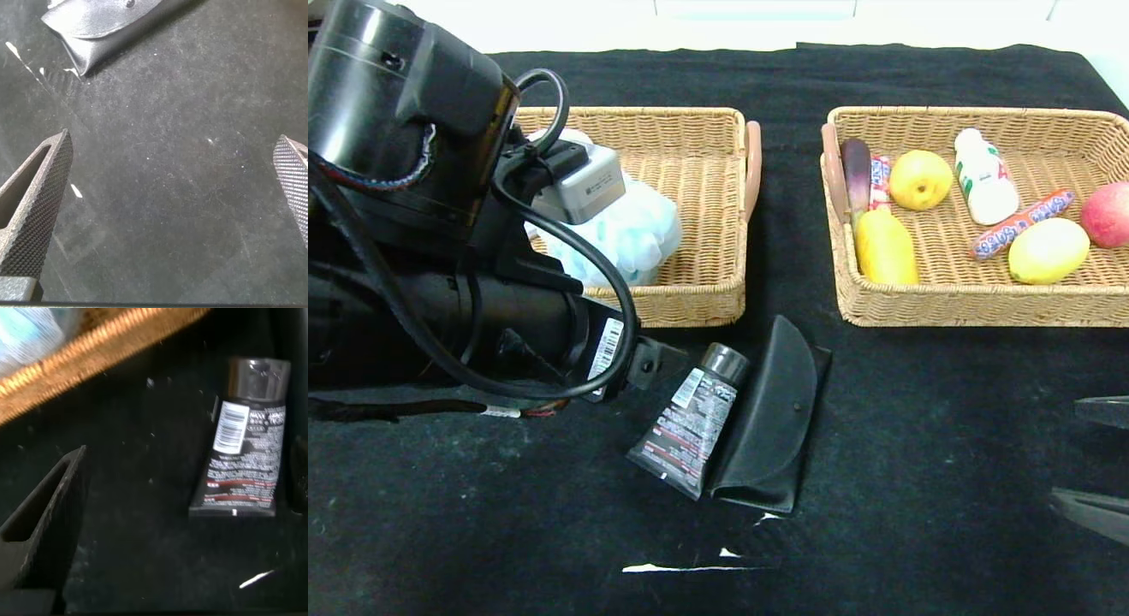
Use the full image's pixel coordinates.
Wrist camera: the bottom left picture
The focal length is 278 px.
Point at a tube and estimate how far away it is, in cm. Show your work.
Position in the image: (247, 436)
Opposite edges: (215, 434), (282, 443)
Apparent size = sqrt((282 - 215)^2 + (443 - 434)^2) = 68 px
Physical size: about 5.0 cm
Distance = focal length * physical size / apparent size = 278 * 5.0 / 68 = 20.4 cm
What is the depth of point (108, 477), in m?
0.229
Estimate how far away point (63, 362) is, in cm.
15.4
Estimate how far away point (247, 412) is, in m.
0.188
